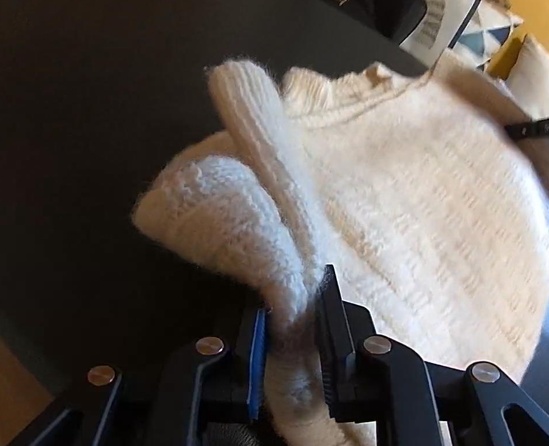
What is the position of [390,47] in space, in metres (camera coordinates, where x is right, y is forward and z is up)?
(0.168, 0.450, 0.251)

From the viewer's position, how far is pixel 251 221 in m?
0.11

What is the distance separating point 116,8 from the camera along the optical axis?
30.2 cm

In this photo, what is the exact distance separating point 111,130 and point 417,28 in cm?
82.5

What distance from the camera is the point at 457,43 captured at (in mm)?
720

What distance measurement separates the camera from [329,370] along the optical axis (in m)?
0.08

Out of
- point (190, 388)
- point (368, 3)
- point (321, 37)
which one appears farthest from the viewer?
point (368, 3)

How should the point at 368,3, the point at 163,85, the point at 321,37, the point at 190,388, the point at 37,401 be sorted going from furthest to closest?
the point at 368,3 > the point at 321,37 > the point at 163,85 > the point at 37,401 > the point at 190,388

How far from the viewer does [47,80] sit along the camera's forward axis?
0.727 feet

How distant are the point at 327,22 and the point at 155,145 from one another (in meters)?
0.34

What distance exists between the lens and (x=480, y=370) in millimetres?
65

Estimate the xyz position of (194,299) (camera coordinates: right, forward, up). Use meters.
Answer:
(-0.041, 0.178, -0.040)

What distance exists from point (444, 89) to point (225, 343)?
15.13 inches

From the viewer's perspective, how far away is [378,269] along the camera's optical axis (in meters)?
0.19

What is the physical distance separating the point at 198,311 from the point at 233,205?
88mm

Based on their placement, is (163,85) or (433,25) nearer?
(163,85)

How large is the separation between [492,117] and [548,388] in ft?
0.97

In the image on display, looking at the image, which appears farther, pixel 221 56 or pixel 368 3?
pixel 368 3

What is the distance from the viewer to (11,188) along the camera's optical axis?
0.558 feet

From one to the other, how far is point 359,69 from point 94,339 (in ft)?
1.21

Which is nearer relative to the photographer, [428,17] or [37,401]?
[37,401]

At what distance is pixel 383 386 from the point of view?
6.9 centimetres

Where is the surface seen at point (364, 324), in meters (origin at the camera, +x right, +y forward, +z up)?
(0.024, 0.093, -0.028)
